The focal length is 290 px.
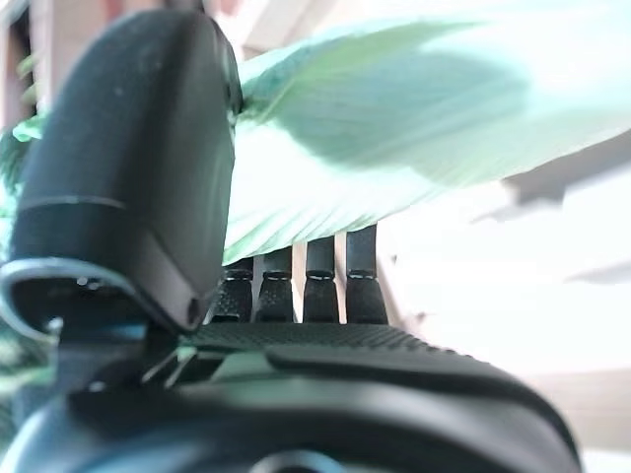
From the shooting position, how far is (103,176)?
0.172 feet

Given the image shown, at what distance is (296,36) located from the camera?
0.37 metres

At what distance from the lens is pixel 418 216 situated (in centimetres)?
33.6

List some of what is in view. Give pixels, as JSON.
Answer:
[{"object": "leafy cabbage", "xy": [414, 129]}]

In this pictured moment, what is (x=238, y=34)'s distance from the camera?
35.2 centimetres

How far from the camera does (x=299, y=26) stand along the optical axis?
0.36 m
